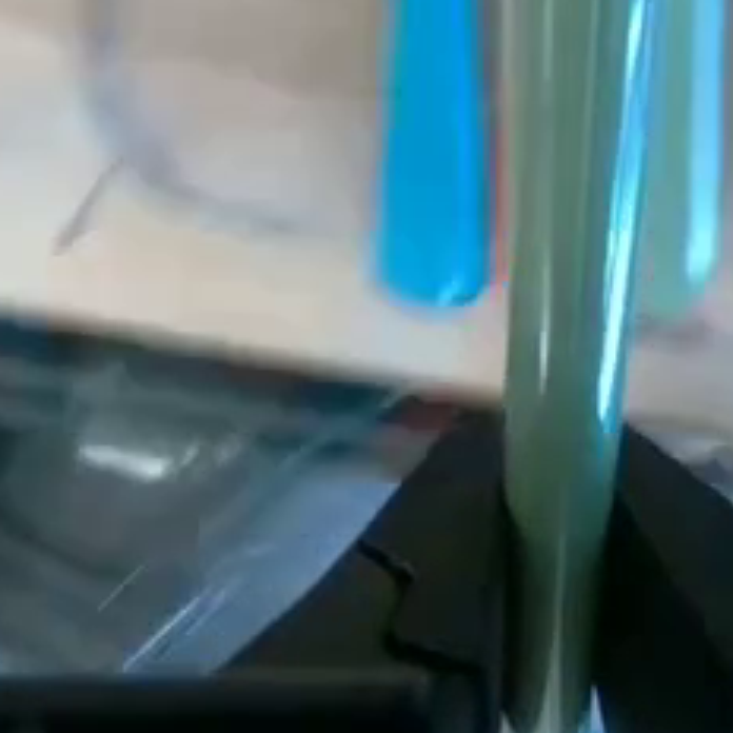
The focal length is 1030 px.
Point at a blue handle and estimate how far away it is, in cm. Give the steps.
Pixel: (437, 11)
Edge pixels: (390, 15), (478, 15)
Apparent size = 478 - 390 = 88 px
Physical size ≈ 1.4 cm
Distance = focal length · physical size / apparent size = 1030 · 1.4 / 88 = 16.4 cm
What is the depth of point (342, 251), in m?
0.20
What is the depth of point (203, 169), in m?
0.19
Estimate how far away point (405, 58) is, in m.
0.16
